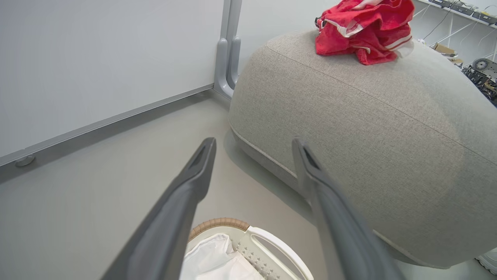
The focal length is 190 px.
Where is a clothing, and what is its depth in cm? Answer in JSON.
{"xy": [361, 34], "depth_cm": 31.4}
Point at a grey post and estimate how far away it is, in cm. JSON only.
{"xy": [227, 58], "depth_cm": 68.8}
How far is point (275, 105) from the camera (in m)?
0.369
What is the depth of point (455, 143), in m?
0.260
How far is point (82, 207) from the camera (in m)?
0.375
